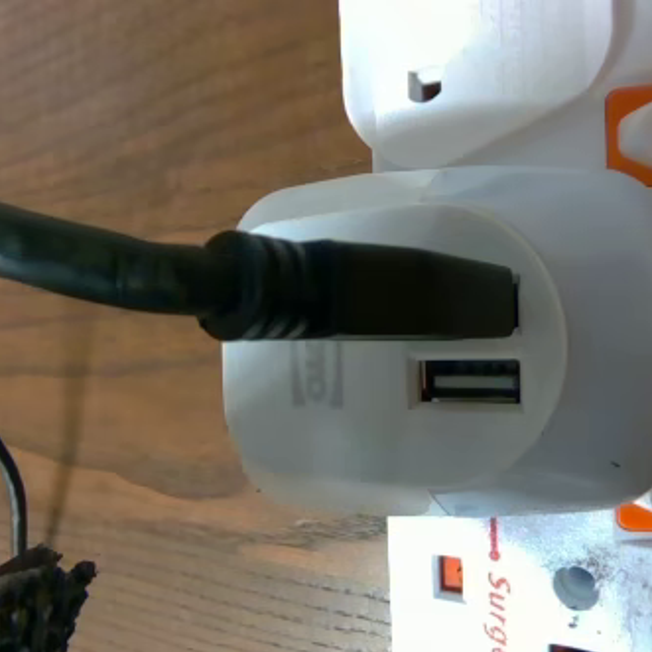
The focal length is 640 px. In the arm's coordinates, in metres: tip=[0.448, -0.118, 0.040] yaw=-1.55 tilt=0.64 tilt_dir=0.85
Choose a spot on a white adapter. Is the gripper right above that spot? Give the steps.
White adapter: at (515, 424)
Going straight down, the gripper lands at: (432, 537)
Offset right in the picture ≈ 0.025 m
Offset up in the picture ≈ 0.026 m
Picture right, in the arm's axes = (cos(yaw), sin(yaw)) = (cos(-1.55), sin(-1.55)) = (0.021, -1.000)
Picture up, in the arm's axes = (-sin(yaw), cos(yaw)) = (1.000, 0.021)
Move = offset right × picture right + offset up × picture up = 0.025 × (0.021, -1.000) + 0.026 × (1.000, 0.021) = (0.027, -0.024) m
New position = tip + move = (0.448, -0.118) + (0.027, -0.024) = (0.475, -0.142) m
Distance to move = √(0.027² + (-0.024)²) = 0.036 m
Lined up (within 0.02 m)? 0.036 ≥ 0.02, so no
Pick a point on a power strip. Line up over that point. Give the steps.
Power strip: at (625, 85)
Going straight down, the gripper lands at: (432, 537)
Offset right in the picture ≈ 0.033 m
Offset up in the picture ≈ 0.076 m
Picture right, in the arm's axes = (cos(yaw), sin(yaw)) = (cos(-1.55), sin(-1.55)) = (0.021, -1.000)
Picture up, in the arm's axes = (-sin(yaw), cos(yaw)) = (1.000, 0.021)
Move = offset right × picture right + offset up × picture up = 0.033 × (0.021, -1.000) + 0.076 × (1.000, 0.021) = (0.077, -0.031) m
New position = tip + move = (0.448, -0.118) + (0.077, -0.031) = (0.525, -0.149) m
Distance to move = √(0.077² + (-0.031)²) = 0.083 m
Lined up to begin with (within 0.02 m)? 0.083 ≥ 0.02, so no
